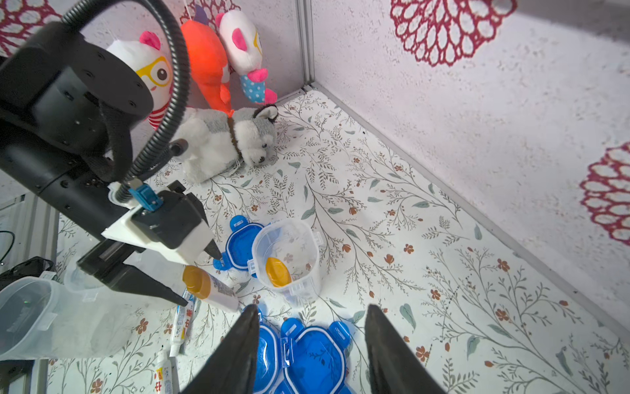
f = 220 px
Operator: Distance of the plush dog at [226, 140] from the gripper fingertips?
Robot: Distance from the claw tips to the plush dog at [226, 140] is estimated at 44.4 centimeters.
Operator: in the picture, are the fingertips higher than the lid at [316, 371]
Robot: Yes.
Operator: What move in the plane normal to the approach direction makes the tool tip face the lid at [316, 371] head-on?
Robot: Aiming the tool tip at the lid at [316, 371] without moving forward requires 0.3 centimeters right and 25.4 centimeters down.
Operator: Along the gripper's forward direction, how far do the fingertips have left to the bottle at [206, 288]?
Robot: The axial distance from the jaws to the bottle at [206, 288] is 13.1 centimeters.
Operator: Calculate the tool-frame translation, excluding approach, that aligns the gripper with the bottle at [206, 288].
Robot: The in-plane displacement from the gripper axis to the bottle at [206, 288] amounts to 13.3 centimeters left and 13.2 centimeters down.
